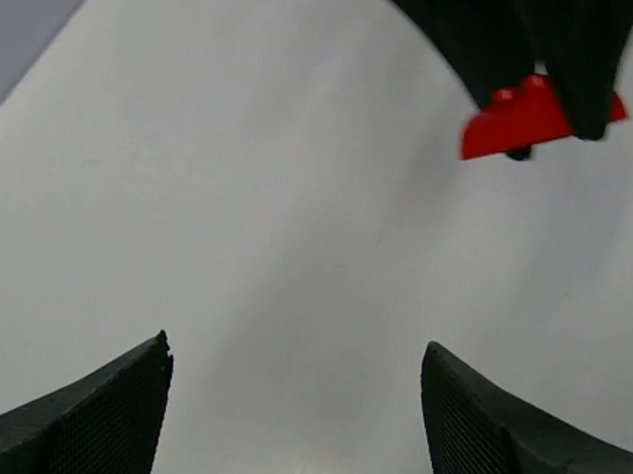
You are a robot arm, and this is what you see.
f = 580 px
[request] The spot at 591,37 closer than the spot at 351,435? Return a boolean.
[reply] true
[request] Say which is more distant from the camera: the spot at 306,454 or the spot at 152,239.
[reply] spot at 152,239
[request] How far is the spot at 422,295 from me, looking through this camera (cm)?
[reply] 45.7
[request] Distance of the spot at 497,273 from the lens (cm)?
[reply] 45.6
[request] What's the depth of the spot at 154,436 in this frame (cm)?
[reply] 13.5
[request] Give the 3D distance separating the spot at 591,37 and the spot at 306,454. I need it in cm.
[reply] 32.8
